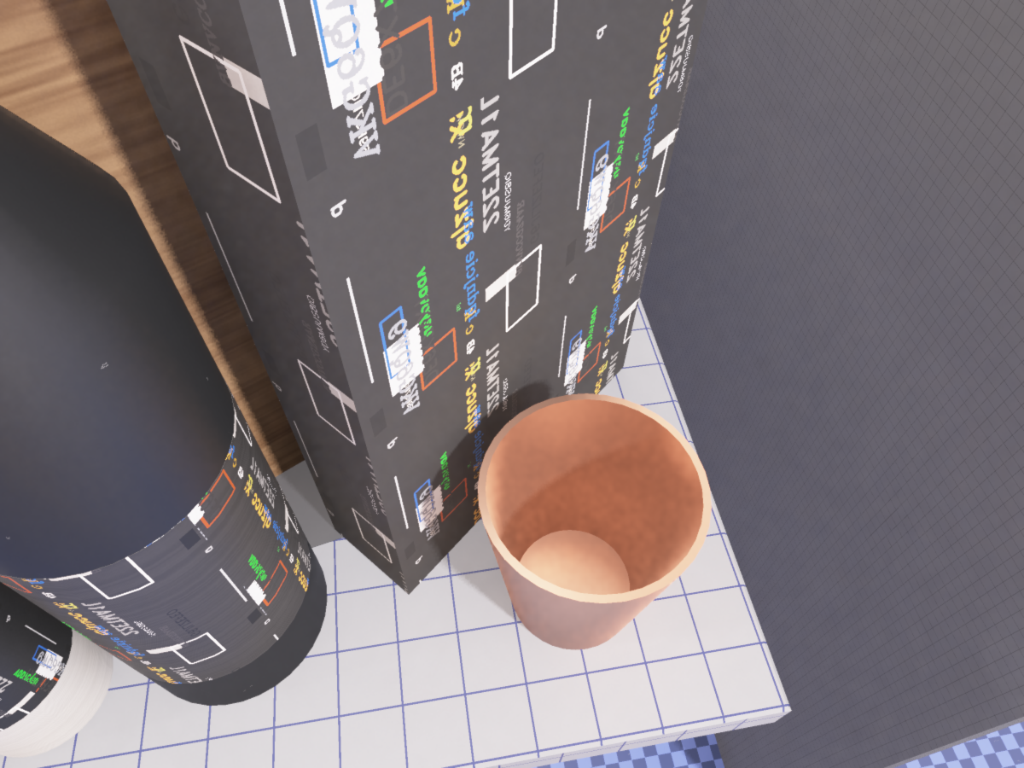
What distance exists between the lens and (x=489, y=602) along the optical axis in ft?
1.17

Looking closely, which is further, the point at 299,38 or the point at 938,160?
the point at 938,160

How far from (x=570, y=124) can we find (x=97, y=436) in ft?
0.54

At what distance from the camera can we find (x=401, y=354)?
228mm

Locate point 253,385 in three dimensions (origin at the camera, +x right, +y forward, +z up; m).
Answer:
(-0.120, 0.336, -0.001)

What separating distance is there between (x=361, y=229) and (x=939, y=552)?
0.48 m

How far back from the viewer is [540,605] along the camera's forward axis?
280 millimetres

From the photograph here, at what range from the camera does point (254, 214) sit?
17.9cm

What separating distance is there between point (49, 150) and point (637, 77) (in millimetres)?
182

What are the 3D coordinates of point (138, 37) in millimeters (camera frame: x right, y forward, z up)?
(-82, 158, 76)

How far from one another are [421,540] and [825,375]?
0.42 m

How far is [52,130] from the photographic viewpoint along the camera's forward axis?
21.2 centimetres

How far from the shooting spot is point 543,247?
26.7cm

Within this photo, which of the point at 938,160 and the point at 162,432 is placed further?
the point at 938,160

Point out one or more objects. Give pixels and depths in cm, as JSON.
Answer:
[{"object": "cup", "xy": [590, 514], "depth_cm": 36.2}]

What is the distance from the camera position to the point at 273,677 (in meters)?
0.32

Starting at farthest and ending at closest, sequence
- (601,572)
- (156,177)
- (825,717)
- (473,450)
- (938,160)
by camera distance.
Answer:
1. (825,717)
2. (938,160)
3. (601,572)
4. (473,450)
5. (156,177)

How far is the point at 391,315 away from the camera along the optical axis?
0.21 meters
